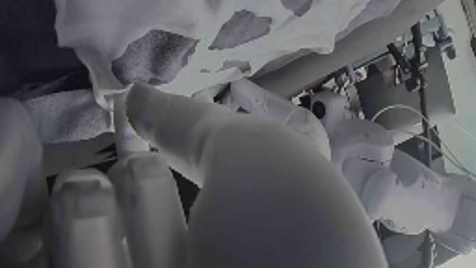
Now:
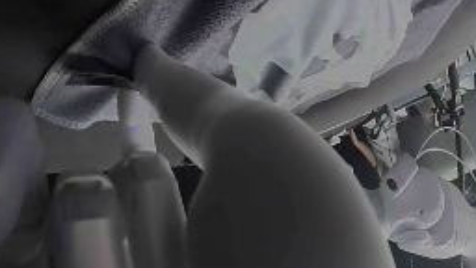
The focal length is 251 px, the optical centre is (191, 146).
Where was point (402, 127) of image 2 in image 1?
[361, 85]
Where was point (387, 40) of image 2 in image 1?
out of view
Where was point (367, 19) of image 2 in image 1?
out of view
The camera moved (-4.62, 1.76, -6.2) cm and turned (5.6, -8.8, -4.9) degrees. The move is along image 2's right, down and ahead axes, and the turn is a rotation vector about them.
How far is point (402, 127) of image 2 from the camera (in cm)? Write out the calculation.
Same point in image 1: (361, 85)
Lens distortion: too large to triangulate
Depth by eye ~ 104.7 cm
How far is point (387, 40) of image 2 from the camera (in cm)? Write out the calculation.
Same point in image 1: out of view, so can't triangulate
Depth by eye ~ 17.2 cm
